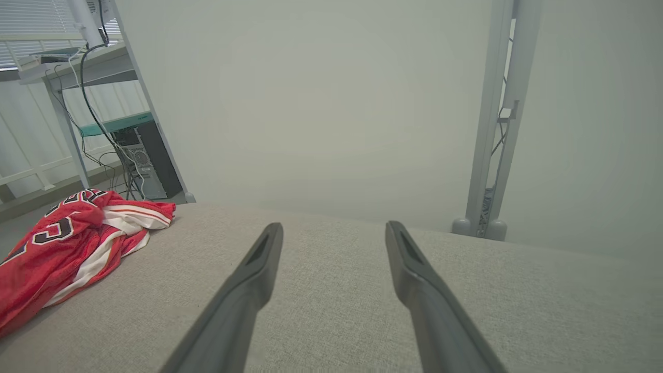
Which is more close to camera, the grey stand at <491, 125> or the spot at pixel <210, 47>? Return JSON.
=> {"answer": "grey stand at <491, 125>"}
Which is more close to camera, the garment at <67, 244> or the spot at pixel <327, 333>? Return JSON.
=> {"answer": "spot at pixel <327, 333>"}
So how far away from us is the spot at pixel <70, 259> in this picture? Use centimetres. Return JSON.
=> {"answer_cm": 32.7}
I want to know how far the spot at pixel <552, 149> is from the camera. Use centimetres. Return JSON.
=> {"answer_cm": 47.8}
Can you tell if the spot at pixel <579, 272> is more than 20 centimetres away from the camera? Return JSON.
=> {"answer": true}
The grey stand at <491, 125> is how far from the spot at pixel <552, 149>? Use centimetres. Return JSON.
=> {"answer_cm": 12.0}
